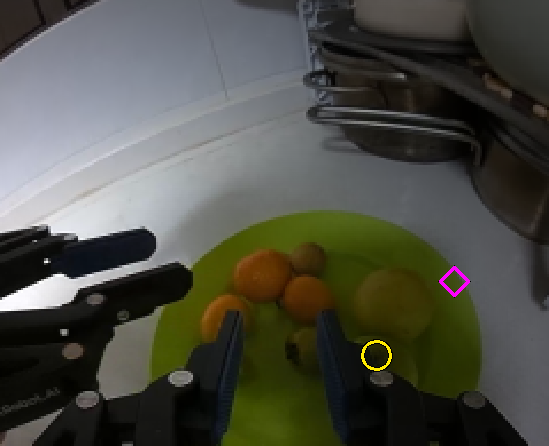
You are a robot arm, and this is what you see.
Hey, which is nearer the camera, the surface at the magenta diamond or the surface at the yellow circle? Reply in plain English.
The surface at the yellow circle is in front.
